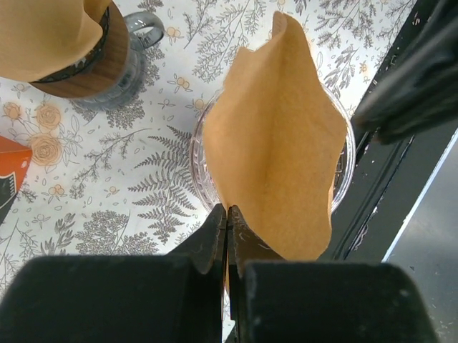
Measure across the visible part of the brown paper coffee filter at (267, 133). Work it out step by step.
Actual size ≈ 5.9 cm
Endpoints: (205, 124), (342, 144)
Size in pixels = sqrt((342 - 205)^2 + (144 - 124)^2) = 138 px
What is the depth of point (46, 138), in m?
0.337
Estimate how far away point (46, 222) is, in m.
0.350
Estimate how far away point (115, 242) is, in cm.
36.7
